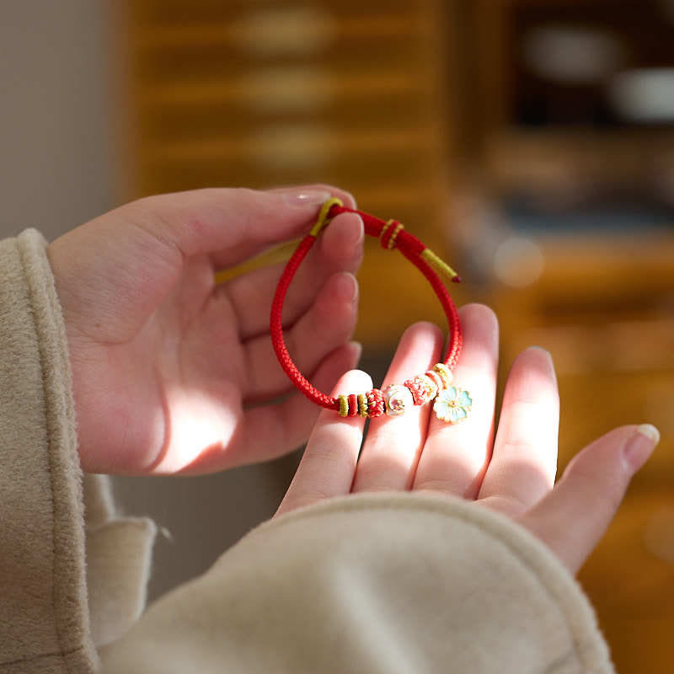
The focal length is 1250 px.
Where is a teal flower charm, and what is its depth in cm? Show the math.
Pixel: (452, 404)
Opposite edges: (435, 414), (469, 396)
Apparent span = sqrt((469 - 435)^2 + (414 - 396)^2) = 38 px
Real span ≈ 1.1 cm
Depth = focal length * real span / apparent span = 1250 * 1.1 / 38 = 36.2 cm
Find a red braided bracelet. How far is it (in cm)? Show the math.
Pixel: (412, 387)
Opposite edges: (323, 205), (444, 420)
Apparent span = sqrt((444 - 323)^2 + (420 - 205)^2) = 247 px
Real span ≈ 7.2 cm
Depth = focal length * real span / apparent span = 1250 * 7.2 / 247 = 36.4 cm
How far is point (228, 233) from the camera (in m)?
0.368
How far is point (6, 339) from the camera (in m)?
0.333
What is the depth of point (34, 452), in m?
0.328
